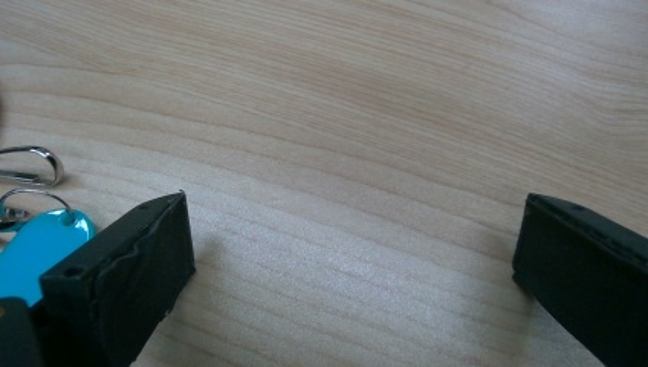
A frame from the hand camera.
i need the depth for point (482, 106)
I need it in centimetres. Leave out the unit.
12.2

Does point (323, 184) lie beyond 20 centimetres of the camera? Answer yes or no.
no

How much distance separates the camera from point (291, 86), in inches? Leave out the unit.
5.0

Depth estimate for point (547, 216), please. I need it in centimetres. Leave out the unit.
7.4

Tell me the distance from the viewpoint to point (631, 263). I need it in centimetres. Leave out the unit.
5.7

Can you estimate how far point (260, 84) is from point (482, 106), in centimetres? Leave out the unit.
8.3

